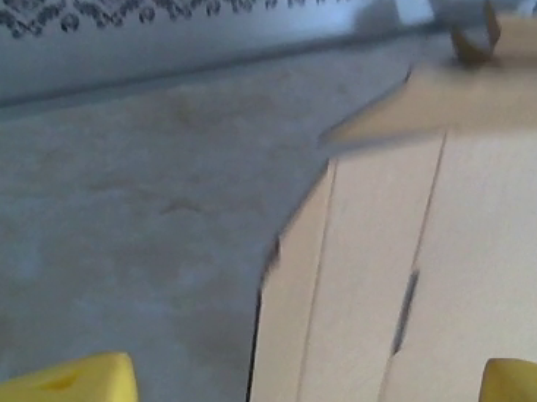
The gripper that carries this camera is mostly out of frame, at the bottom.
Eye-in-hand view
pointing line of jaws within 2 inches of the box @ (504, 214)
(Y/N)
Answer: N
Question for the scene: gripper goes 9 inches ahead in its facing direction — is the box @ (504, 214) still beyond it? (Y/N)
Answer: N
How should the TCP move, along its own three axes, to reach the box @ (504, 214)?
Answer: 3.0 inches to the right, 1.6 inches down, 5.0 inches forward
